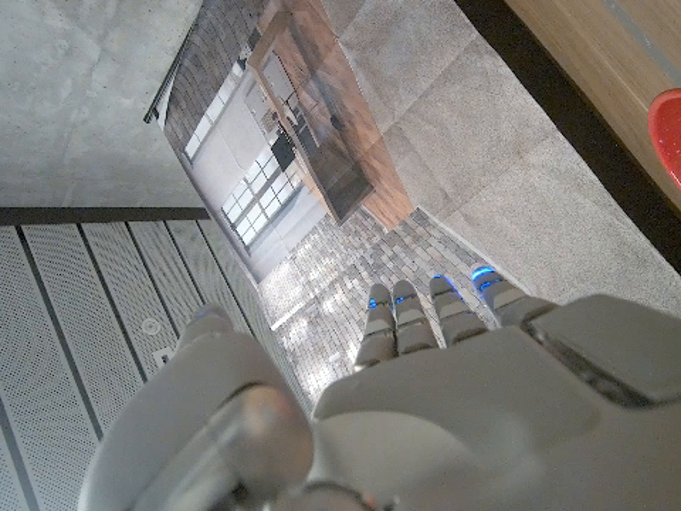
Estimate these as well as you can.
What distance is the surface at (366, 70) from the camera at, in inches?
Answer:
27.9 in
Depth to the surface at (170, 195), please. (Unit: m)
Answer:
1.702 m
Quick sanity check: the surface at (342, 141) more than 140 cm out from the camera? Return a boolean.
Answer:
False
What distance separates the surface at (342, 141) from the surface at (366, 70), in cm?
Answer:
14.3 cm
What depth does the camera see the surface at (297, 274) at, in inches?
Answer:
33.5 in
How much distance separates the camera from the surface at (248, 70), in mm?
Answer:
875 mm
